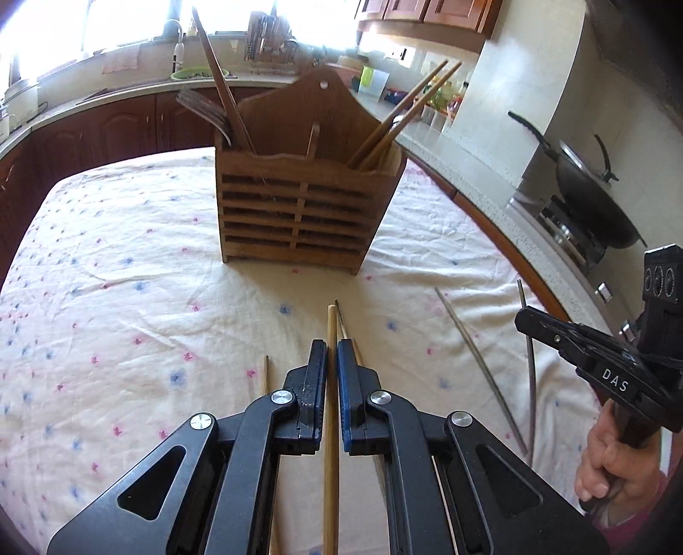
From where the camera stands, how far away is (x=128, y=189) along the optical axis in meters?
0.288

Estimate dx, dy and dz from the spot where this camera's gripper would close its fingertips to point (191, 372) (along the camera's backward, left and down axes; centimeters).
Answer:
(-3.7, 10.1, 3.3)

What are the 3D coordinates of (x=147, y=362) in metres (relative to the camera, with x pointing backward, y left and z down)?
(-0.160, 0.138, 0.062)

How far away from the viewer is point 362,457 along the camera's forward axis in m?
0.155

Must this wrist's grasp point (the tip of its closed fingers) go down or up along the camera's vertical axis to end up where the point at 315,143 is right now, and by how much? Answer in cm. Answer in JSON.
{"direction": "up", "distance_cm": 13.2}

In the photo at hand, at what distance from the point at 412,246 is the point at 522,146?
24.48 inches

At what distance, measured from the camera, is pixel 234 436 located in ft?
0.208

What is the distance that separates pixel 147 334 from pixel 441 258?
13.73 inches

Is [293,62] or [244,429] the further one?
[293,62]

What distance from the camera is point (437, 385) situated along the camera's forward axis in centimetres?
20.8

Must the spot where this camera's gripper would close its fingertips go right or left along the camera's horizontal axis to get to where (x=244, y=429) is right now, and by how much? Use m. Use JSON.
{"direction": "left", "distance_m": 0.023}

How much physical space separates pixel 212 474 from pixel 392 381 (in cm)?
17.6

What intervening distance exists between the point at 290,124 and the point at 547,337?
0.269m

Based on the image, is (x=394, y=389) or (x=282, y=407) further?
(x=394, y=389)

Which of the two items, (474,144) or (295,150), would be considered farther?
(474,144)

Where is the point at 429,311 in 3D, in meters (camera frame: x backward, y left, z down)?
(-0.265, -0.108, 0.033)

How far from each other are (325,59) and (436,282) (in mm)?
1607

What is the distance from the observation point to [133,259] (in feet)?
0.709

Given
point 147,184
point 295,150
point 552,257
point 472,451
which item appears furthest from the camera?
point 552,257

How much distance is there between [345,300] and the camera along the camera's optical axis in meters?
0.250

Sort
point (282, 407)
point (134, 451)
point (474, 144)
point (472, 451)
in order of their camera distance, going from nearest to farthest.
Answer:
point (472, 451) < point (282, 407) < point (134, 451) < point (474, 144)

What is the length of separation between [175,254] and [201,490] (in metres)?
0.241

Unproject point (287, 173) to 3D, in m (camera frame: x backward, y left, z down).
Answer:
(-0.184, 0.030, -0.080)

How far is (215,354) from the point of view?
7.17 inches

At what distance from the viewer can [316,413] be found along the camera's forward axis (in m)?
0.073

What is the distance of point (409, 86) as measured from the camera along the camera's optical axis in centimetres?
110.4

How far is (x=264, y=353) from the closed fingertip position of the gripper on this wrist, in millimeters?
83
